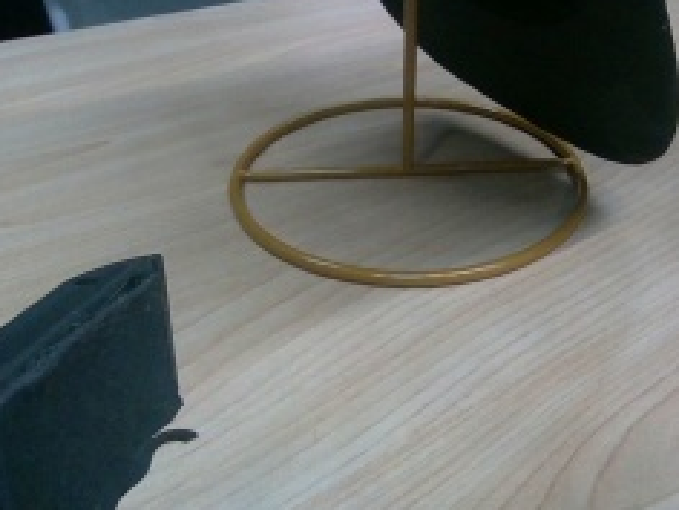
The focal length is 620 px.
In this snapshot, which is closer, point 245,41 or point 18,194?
point 18,194

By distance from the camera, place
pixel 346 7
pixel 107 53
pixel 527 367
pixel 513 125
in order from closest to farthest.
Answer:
pixel 527 367 → pixel 513 125 → pixel 107 53 → pixel 346 7

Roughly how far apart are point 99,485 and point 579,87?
20.2 cm

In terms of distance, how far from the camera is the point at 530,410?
17.5 cm

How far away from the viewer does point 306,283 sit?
228 mm

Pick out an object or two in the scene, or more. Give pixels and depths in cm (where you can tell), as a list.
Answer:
- thin gold wire stand (409, 188)
- brim (553, 33): 20.6 cm

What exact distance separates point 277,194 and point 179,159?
6.2 centimetres

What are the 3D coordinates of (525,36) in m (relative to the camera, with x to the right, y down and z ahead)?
(0.068, -0.080, 0.221)

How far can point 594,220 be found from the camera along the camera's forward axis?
0.817 ft

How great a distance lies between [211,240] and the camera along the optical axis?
0.834ft

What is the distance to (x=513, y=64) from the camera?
24.4cm

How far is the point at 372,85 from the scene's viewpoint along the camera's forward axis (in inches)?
14.75

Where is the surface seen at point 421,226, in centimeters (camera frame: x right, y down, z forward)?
(3.4, -1.2, 25.2)

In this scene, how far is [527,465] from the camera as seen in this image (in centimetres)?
16.1

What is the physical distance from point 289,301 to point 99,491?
5.70 inches

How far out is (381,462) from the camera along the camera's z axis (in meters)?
0.166

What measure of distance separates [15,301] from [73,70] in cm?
23.1

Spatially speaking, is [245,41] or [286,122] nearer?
[286,122]
